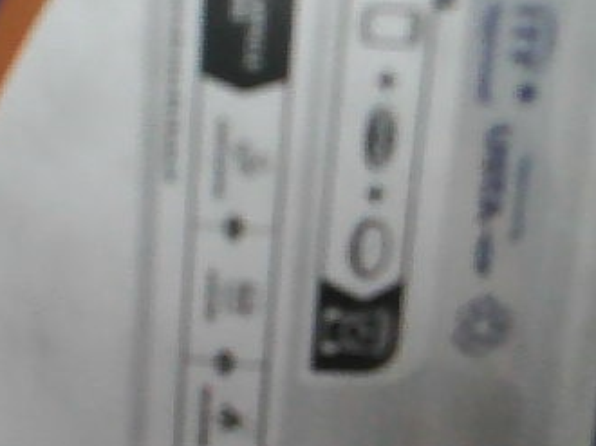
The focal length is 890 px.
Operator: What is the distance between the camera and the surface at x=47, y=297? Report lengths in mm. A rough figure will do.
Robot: approximately 66 mm
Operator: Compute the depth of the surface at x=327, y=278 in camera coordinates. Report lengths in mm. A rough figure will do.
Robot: approximately 66 mm
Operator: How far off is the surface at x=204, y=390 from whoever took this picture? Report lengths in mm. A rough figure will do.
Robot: approximately 66 mm
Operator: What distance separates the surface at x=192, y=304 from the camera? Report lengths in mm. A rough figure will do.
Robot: approximately 65 mm
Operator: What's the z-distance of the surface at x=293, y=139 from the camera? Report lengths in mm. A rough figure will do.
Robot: approximately 64 mm
